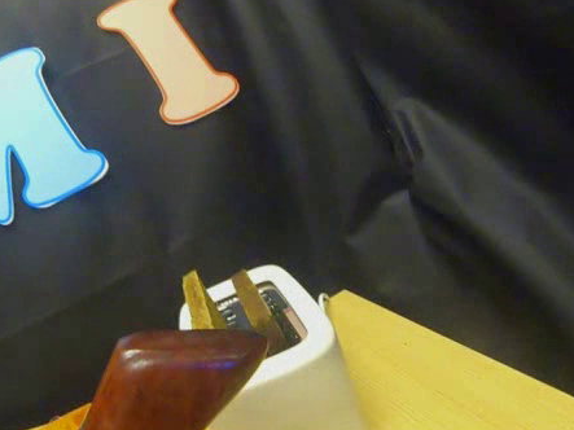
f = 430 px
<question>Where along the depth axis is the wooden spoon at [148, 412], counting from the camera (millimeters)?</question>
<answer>roughly 65 mm</answer>
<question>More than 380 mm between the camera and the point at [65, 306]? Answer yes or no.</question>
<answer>yes</answer>
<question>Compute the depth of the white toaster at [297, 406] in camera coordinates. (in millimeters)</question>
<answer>roughly 282 mm</answer>
